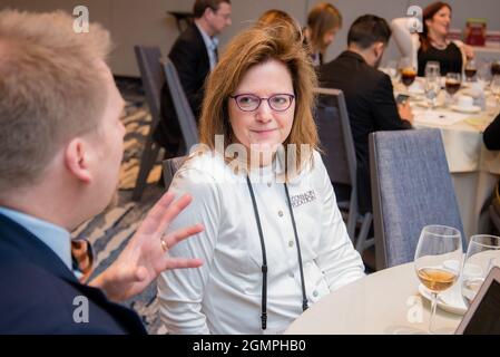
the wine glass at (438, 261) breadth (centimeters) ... 8.7
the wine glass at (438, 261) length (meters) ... 0.203
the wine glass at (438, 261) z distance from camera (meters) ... 1.759
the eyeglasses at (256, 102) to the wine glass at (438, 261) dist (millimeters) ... 532
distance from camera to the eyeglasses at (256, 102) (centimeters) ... 201.1
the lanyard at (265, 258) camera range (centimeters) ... 196.0
